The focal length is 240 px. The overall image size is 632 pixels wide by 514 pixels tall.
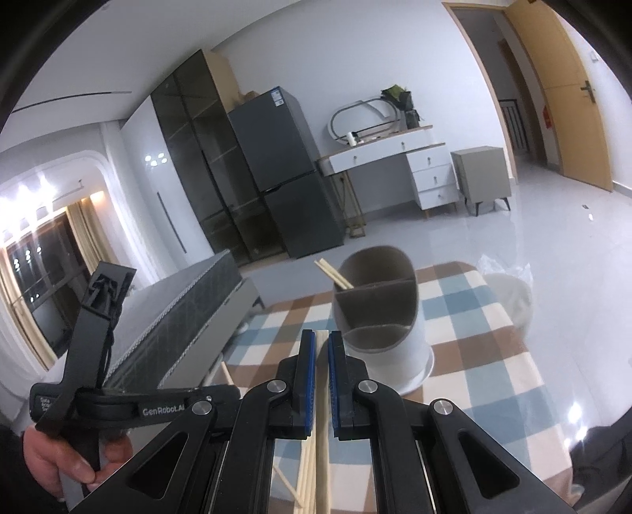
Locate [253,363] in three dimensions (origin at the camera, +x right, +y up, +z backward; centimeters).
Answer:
(-14.4, -18.8, -47.6)

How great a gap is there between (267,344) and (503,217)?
1711 millimetres

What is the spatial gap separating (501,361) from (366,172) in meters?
2.167

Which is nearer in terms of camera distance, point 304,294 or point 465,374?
point 465,374

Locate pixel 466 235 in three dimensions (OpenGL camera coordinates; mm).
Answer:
(911, 243, -1329)

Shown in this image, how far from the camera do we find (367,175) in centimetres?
214.2

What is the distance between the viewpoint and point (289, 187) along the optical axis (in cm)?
178.3

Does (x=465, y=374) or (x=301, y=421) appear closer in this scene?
(x=301, y=421)

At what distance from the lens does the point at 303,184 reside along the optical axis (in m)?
1.758

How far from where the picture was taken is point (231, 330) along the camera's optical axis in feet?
3.559

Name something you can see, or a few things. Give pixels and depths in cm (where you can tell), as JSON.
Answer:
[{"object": "chopstick", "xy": [322, 395]}, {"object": "holder", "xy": [379, 316], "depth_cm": 30.0}]

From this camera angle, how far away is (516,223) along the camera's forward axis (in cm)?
120.1

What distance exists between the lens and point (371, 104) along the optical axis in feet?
5.715

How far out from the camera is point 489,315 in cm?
33.8

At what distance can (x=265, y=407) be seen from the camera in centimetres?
6.8

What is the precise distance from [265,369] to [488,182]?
177.2cm

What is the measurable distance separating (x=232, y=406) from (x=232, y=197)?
2.199m
